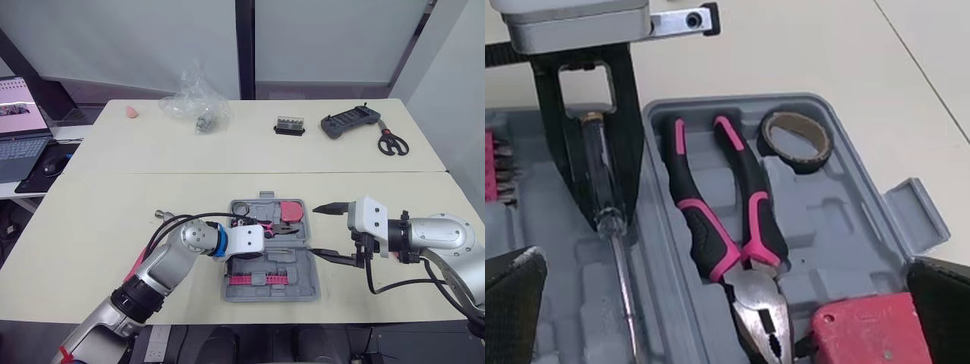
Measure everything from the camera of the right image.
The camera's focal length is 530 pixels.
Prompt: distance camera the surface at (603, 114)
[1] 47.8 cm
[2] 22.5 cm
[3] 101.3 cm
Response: 2

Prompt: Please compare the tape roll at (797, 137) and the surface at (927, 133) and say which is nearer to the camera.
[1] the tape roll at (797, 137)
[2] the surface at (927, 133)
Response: 1

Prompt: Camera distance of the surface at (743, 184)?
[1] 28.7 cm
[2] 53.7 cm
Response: 1

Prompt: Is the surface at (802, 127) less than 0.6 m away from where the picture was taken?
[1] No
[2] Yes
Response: 2

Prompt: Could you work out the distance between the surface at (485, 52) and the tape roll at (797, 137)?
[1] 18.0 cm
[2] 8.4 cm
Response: 1

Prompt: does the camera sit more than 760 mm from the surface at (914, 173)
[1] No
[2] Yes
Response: 1

